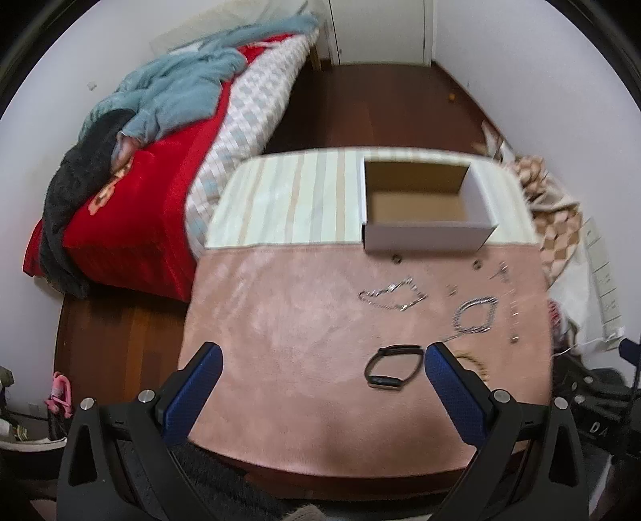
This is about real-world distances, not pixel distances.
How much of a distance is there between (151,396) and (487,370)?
34.5 cm

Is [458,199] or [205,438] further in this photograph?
[458,199]

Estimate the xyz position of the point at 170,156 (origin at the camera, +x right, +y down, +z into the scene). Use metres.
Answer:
(-0.360, -0.274, 0.456)

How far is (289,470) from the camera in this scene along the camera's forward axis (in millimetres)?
234

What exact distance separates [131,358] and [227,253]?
900mm

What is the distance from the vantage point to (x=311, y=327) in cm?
31.2

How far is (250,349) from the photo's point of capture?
30.9 cm

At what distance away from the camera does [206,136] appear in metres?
0.48

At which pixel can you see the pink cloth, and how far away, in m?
(280, 321), 0.321 m

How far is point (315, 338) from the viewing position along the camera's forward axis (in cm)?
30.5

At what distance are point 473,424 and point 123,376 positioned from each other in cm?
123.9

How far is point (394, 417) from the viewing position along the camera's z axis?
250mm

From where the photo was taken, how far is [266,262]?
1.183ft

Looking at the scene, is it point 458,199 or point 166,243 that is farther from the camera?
point 166,243

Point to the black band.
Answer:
[394, 367]

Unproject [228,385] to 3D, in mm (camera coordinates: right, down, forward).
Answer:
(-128, 154, 291)

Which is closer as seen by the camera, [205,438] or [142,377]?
[205,438]

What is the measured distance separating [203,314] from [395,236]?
297 mm

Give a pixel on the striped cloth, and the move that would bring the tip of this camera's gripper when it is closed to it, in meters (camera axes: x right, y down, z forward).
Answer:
(288, 200), offset (-0.057, -0.155, 0.275)

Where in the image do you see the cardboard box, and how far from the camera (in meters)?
(424, 204), 0.362 meters

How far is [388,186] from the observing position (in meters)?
0.37
